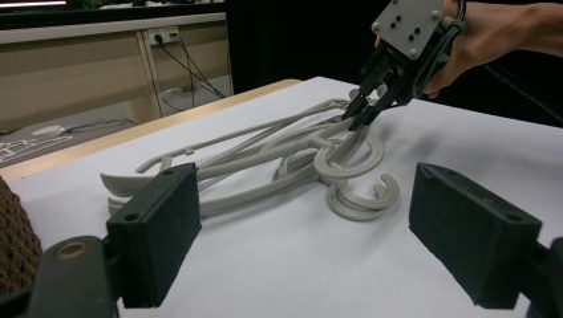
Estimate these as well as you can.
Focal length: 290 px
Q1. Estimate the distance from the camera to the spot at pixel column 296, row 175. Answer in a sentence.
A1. The spot at pixel column 296, row 175 appears at a camera distance of 320 mm.

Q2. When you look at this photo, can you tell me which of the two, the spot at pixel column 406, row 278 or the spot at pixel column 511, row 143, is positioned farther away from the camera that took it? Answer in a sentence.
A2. For the spot at pixel column 406, row 278 versus the spot at pixel column 511, row 143, the deeper object is the spot at pixel column 511, row 143.

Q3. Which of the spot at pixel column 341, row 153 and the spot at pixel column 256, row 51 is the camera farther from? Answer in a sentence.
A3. Between the spot at pixel column 341, row 153 and the spot at pixel column 256, row 51, the greater distance from the camera belongs to the spot at pixel column 256, row 51.

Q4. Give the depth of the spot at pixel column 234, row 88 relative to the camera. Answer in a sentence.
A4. From the lens, the spot at pixel column 234, row 88 is about 1568 mm away.

